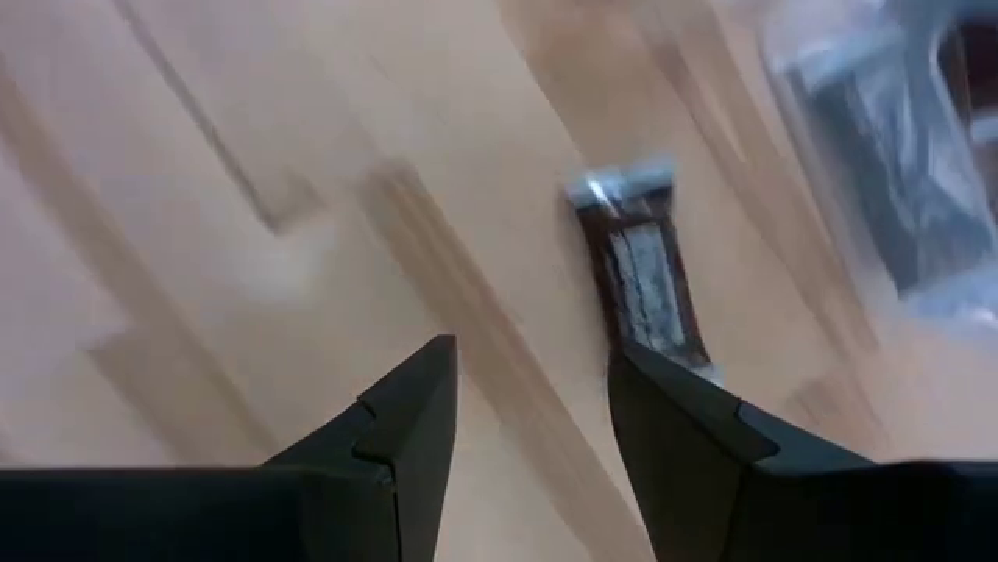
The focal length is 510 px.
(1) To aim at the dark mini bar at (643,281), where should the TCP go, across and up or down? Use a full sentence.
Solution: Pointing the fingers straight at the dark mini bar at (643,281) calls for a shift of 0.033 m to the right and 0.002 m up.
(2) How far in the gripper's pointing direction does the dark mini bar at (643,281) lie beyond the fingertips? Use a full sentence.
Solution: Measured along the approach axis, the fingertips are short of the dark mini bar at (643,281) by 0.045 m.
